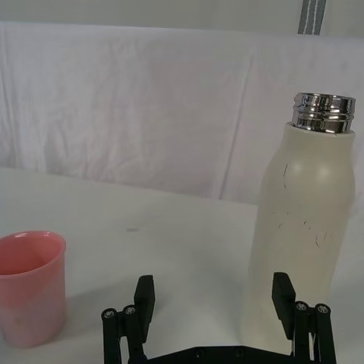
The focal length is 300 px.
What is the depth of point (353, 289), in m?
0.359
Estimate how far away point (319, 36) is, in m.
0.530
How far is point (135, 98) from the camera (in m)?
0.620
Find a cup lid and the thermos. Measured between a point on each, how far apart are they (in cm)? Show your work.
Cup lid: at (24, 284), depth ≈ 23.1 cm
Thermos: at (302, 228), depth ≈ 20.4 cm
Difference in the image plane ≈ 21.3 cm
Depth difference = 23.1 − 20.4 = 2.7 cm
Total distance = √(difference in the image plane² + depth difference²) = √(21.3² + 2.7²) = 21.5 cm
